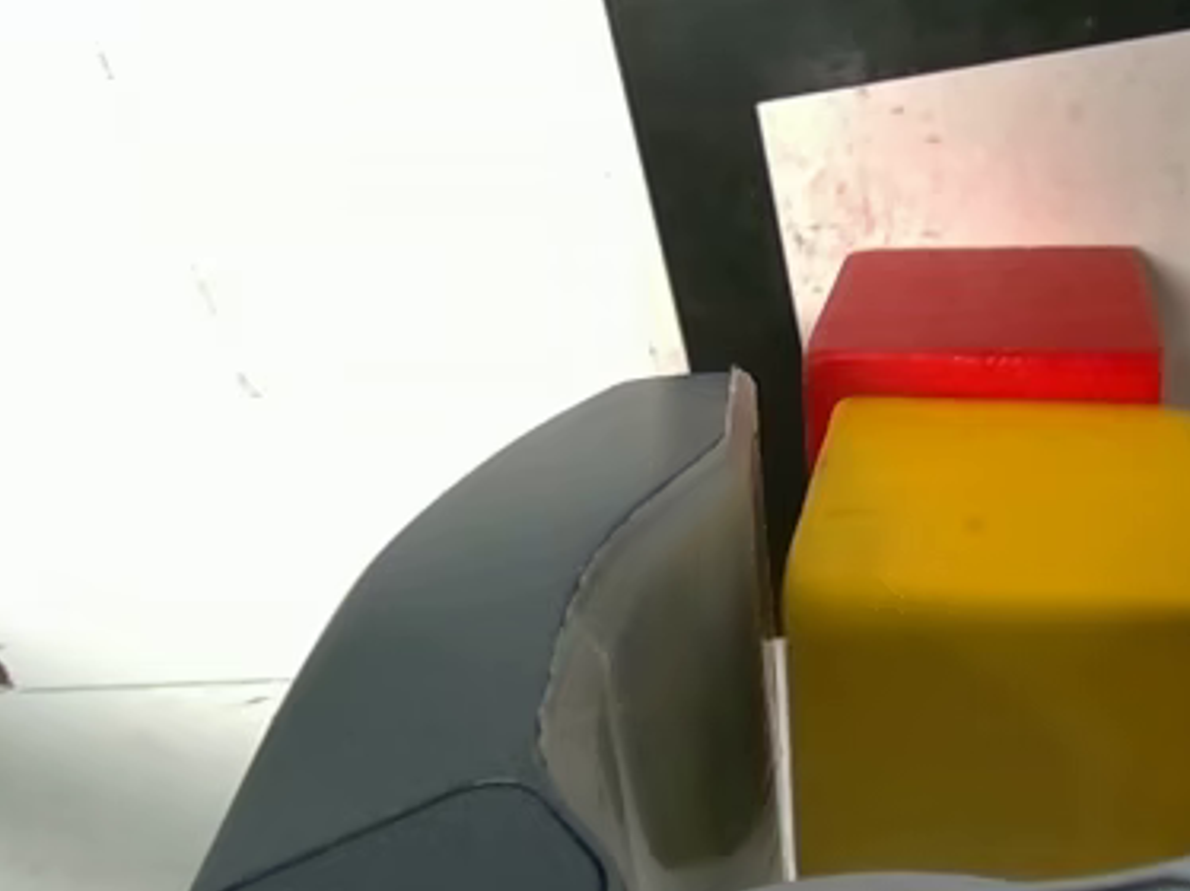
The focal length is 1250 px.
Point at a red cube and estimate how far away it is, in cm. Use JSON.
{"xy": [1045, 322], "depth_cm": 14.9}
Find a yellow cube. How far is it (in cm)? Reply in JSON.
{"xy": [1016, 577], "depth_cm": 11.5}
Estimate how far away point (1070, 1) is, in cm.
15.7
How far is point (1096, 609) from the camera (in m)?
0.11
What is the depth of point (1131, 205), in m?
0.17
